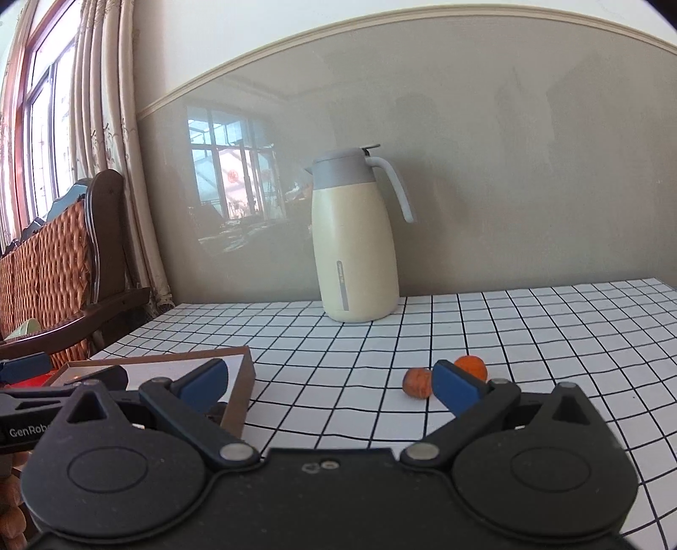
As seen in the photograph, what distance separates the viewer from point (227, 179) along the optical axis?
657 mm

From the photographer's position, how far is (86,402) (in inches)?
2.56

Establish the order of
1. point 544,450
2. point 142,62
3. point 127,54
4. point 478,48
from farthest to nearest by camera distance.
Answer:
point 142,62 → point 127,54 → point 478,48 → point 544,450

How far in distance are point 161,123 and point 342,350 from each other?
73.7 centimetres

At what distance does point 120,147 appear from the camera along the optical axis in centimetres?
66.0

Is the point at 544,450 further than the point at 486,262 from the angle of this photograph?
No

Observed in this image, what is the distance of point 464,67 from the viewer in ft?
1.435

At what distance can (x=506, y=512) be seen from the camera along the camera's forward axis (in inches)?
1.42

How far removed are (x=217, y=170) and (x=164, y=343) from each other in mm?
398

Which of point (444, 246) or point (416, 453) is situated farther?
point (444, 246)

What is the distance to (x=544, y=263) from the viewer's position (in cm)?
49.9

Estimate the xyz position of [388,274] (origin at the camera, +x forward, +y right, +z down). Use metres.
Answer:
(0.493, 0.090, -0.020)

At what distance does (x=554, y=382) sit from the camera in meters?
0.260

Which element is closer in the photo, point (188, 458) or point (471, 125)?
point (188, 458)

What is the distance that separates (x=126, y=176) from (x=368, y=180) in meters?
0.662

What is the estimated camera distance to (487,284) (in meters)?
0.547

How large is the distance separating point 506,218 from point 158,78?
93.7cm

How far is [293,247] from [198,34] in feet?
2.105

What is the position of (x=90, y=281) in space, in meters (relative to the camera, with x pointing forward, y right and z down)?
(0.628, -0.608, -0.015)

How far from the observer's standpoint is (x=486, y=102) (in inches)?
17.62

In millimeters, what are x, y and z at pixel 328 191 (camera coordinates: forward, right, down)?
(461, -4, -144)

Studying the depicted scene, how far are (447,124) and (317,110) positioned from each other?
25.2 cm

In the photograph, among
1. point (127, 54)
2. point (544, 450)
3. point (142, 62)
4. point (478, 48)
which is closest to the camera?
point (544, 450)
